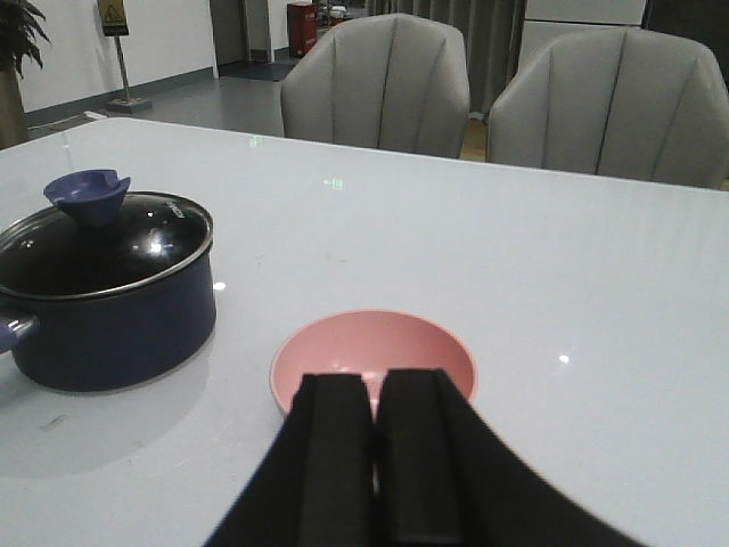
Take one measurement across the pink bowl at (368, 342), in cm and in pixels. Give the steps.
Physical size ≈ 13.6 cm
Opposite edges: (272, 363), (472, 357)
Size in pixels = sqrt((472 - 272)^2 + (363 - 357)^2) = 200 px
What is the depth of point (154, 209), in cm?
48.9
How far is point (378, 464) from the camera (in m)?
0.096
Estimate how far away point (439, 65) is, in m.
1.347
